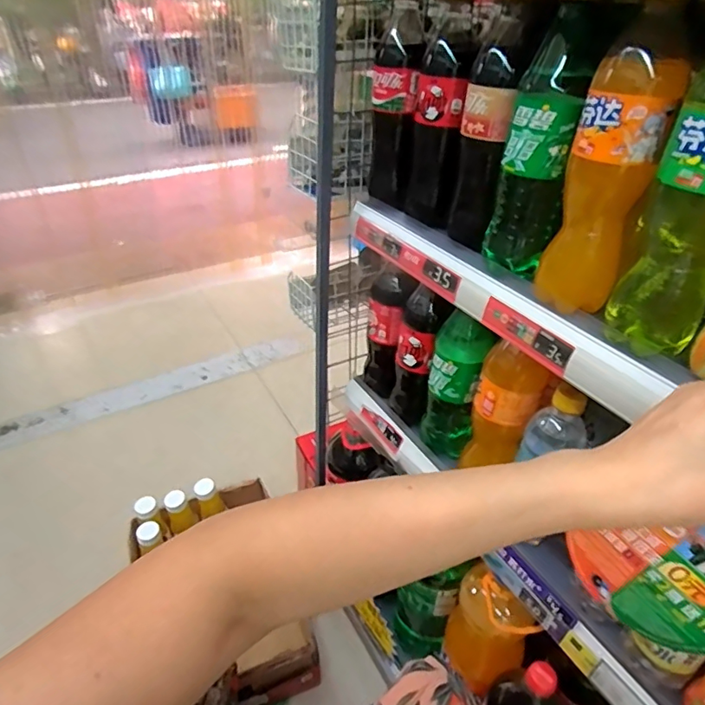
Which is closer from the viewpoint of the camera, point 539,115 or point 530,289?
point 539,115

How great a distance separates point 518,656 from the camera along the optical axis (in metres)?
0.68

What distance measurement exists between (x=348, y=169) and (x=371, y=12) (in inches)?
7.28

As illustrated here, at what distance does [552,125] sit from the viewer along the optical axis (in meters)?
0.42

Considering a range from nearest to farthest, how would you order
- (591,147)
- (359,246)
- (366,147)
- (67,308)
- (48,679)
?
1. (48,679)
2. (591,147)
3. (366,147)
4. (359,246)
5. (67,308)

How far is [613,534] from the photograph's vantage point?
33.6cm

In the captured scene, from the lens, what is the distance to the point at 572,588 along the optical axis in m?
0.56

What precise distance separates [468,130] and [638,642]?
0.51 metres

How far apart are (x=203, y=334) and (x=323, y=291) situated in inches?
52.44

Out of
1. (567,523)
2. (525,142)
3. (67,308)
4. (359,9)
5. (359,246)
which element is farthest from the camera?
(67,308)

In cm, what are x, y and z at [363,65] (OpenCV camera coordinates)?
(1.3, -35.7, 62.9)

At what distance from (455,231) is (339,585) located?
397 mm

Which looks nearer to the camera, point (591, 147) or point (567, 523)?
point (567, 523)

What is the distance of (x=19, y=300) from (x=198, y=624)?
1.98 meters

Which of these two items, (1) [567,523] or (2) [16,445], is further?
(2) [16,445]

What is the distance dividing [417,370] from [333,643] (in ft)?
1.93

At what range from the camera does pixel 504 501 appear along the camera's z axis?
26.4 cm

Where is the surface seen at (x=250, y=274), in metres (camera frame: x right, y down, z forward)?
(-0.405, -0.309, 2.021)

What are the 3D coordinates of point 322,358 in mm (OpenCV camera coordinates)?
(-49, 10, 834)

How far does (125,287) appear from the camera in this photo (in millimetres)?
1870

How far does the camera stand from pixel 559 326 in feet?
1.45

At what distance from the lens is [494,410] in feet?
1.90

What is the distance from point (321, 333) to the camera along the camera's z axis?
79.7 cm
